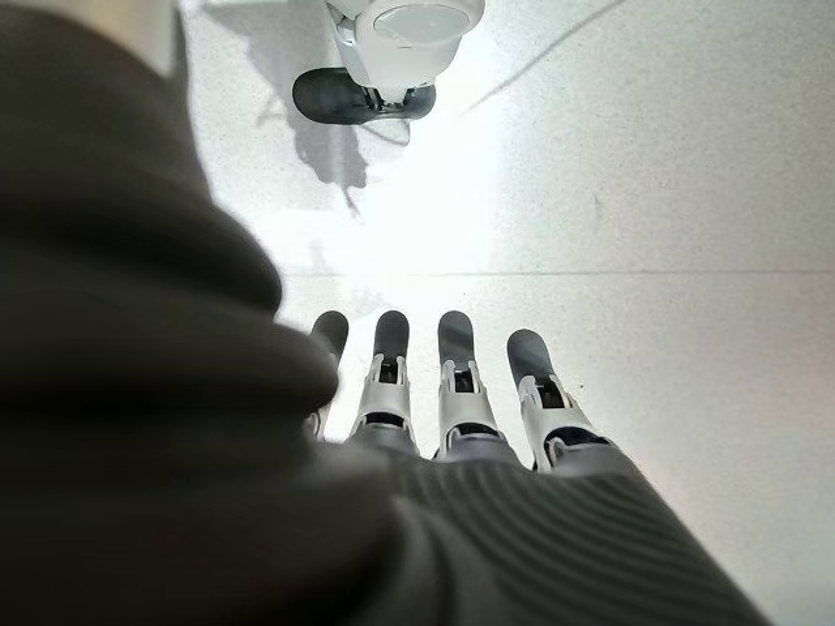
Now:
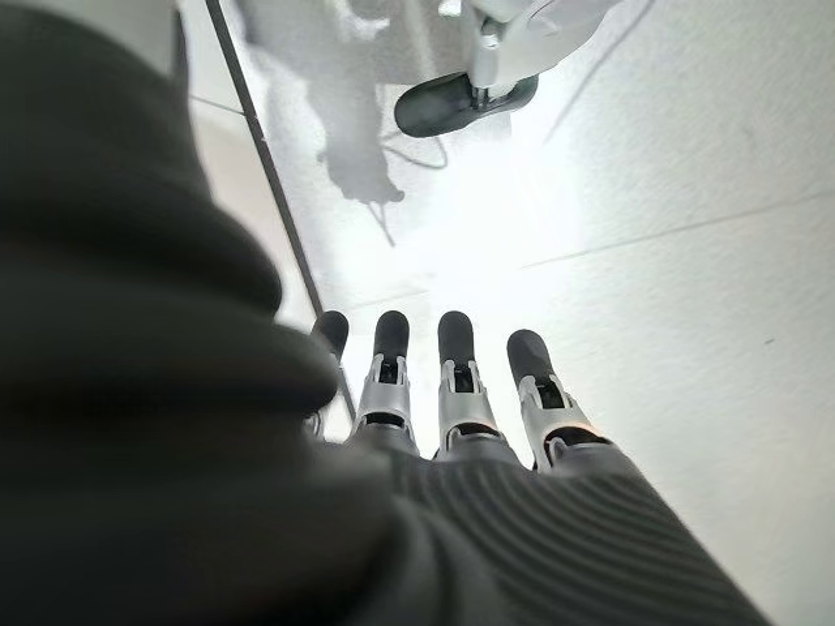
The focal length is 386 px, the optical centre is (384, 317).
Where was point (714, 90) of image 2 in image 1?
[578, 159]
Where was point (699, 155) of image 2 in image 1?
[556, 213]
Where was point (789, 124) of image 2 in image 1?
[631, 205]
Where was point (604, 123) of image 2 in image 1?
[486, 161]
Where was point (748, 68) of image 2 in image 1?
[609, 147]
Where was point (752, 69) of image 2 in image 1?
[612, 149]
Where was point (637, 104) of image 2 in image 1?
[515, 153]
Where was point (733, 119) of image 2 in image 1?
[588, 189]
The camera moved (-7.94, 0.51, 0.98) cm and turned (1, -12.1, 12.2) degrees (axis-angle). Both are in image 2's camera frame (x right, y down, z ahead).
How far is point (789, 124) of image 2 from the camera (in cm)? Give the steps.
Match in image 1: (631, 205)
Lens distortion: too large to triangulate
Depth ≈ 44.3 cm
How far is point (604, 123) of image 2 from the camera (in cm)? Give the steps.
Match in image 1: (486, 161)
Lens distortion: small
Without the rotation = (486, 161) rotated by (-1, 12.1, -12.2) degrees = (539, 130)
Parallax in x = 539 - 604 = -65 px
Pixels from centre = 539 - 384 = 155 px
Depth = (focal length * move right - pixels from centre * move ahead) / parallax = (386 * (-7.94) - 155 * 0.98) / (-65) = (-3064.84 - 151.9) / (-65) = -3216.74 / (-65) = 49.5 cm
